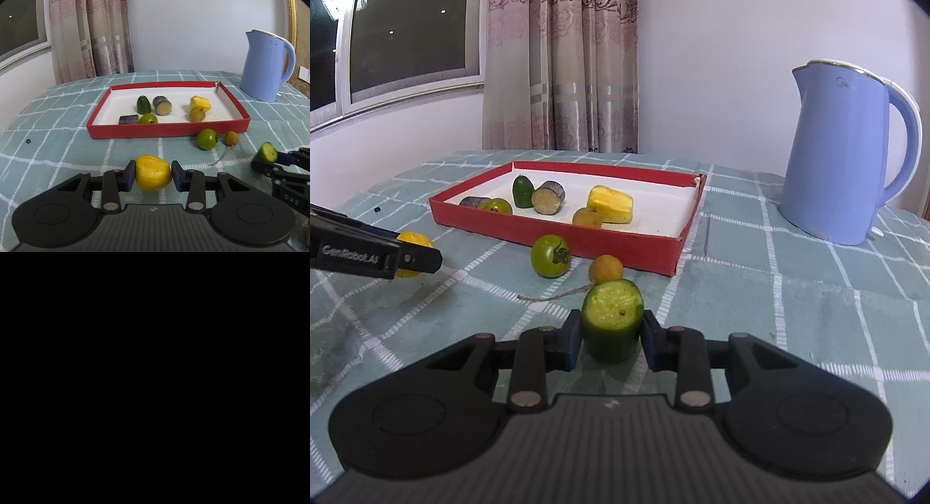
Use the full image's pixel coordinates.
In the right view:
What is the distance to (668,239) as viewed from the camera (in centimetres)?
21.7

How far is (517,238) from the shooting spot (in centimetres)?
27.7

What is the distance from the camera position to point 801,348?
16.0cm

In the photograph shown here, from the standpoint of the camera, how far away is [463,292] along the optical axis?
220 millimetres

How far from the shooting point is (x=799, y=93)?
11.60 inches

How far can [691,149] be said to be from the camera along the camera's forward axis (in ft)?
3.922

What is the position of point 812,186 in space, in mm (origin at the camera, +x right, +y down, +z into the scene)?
(254, -74, 293)

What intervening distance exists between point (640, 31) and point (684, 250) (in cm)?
127.4

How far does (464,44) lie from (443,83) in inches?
7.39

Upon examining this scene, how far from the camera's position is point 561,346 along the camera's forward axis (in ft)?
0.292

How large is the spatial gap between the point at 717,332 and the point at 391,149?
1126 mm

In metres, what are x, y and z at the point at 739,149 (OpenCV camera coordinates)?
(0.537, -0.395, 1.062)

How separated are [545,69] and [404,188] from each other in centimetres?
63.2

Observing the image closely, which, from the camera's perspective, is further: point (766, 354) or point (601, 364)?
point (601, 364)

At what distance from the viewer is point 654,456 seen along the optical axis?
4.1 centimetres

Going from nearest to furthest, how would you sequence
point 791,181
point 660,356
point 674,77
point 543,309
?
point 660,356, point 543,309, point 791,181, point 674,77

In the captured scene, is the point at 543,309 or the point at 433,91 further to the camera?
the point at 433,91
